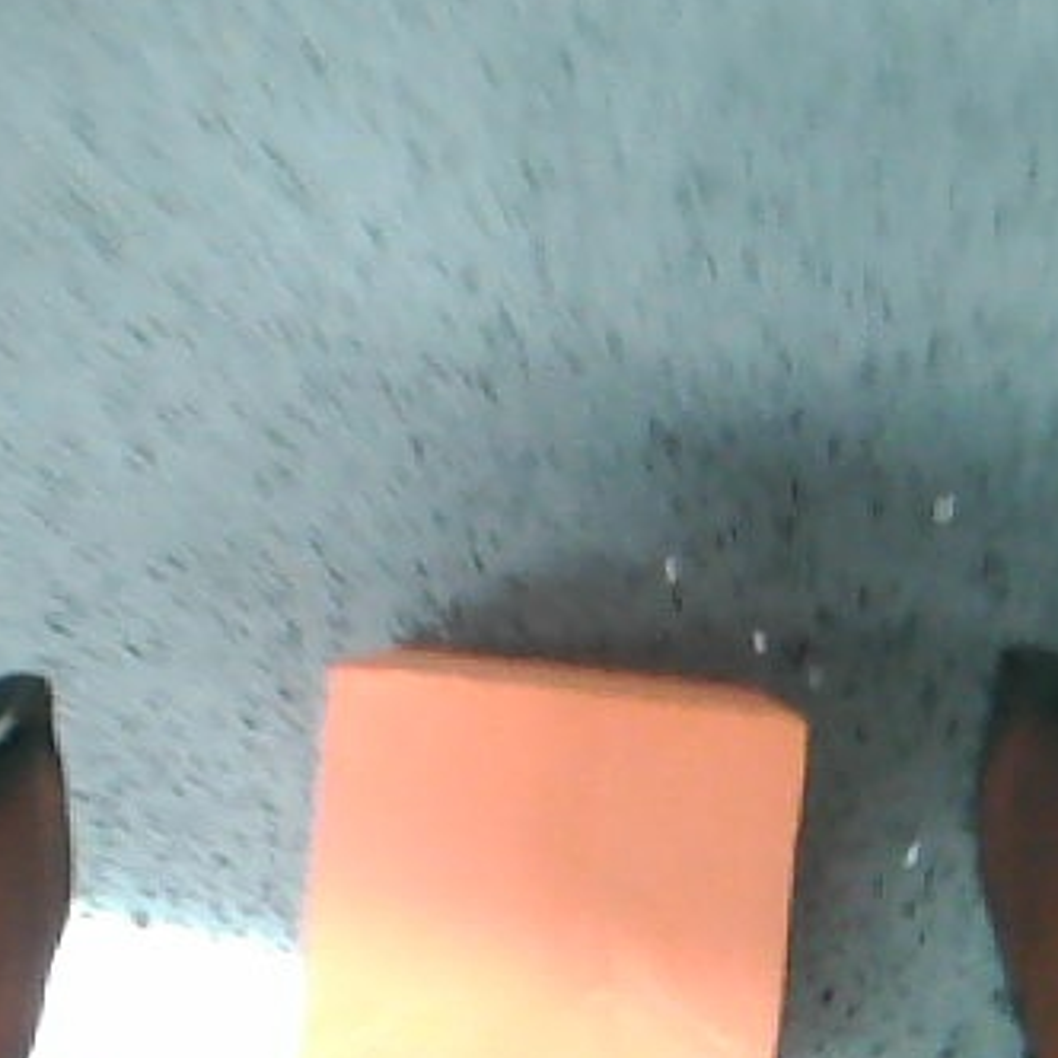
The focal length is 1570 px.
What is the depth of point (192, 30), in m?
0.267
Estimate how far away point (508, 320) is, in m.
0.259
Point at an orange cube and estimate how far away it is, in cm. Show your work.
Location: (546, 922)
Edges: (311, 896), (784, 939)
Apparent size = sqrt((784 - 311)**2 + (939 - 896)**2) = 475 px
True size ~ 5.6 cm
Distance = focal length * true size / apparent size = 1570 * 5.6 / 475 = 18.5 cm
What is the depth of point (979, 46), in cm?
26.5
